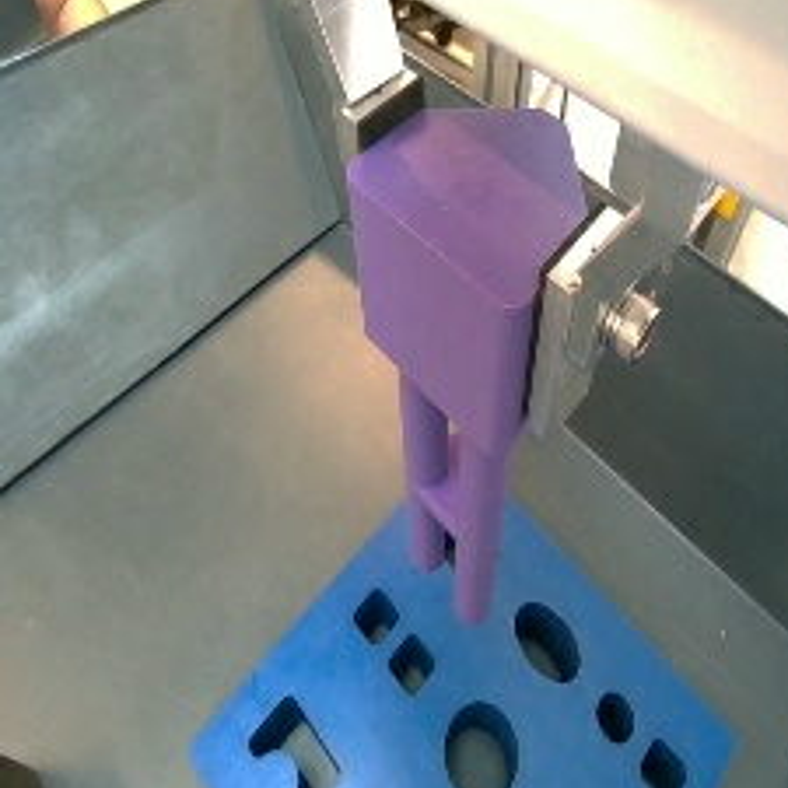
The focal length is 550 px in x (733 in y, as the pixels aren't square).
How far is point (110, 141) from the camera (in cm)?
45.8
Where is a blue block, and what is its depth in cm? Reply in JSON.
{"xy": [604, 751], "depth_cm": 32.1}
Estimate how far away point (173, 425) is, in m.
0.479
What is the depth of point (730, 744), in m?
0.325
